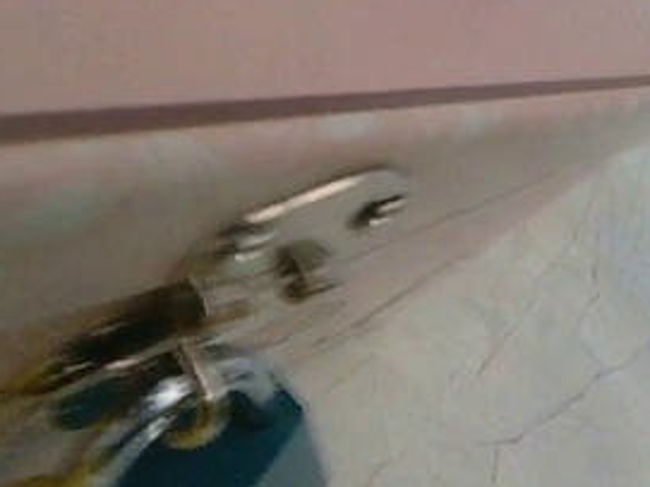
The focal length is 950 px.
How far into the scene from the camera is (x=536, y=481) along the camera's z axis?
206 millimetres

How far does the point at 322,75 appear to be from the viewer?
0.079 meters

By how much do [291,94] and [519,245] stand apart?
191 mm

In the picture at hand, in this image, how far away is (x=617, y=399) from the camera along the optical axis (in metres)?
0.249

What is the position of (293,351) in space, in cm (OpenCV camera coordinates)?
(-0.5, 1.8, 16.6)

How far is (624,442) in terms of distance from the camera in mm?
240

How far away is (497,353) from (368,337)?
0.044 meters

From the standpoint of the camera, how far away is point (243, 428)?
0.093m

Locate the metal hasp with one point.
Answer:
(315, 238)

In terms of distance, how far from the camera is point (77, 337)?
0.086 m

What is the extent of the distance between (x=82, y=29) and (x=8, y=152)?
13 mm

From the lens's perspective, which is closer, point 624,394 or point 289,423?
point 289,423

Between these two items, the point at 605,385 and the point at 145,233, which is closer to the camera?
the point at 145,233

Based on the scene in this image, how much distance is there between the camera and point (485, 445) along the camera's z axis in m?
0.200

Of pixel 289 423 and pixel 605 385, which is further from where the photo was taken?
pixel 605 385

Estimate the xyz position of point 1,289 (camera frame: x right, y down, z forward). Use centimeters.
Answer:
(-2.2, 0.3, 6.6)

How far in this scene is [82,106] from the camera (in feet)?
0.198

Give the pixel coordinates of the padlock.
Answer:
(205, 471)

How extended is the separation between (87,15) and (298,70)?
0.018 m
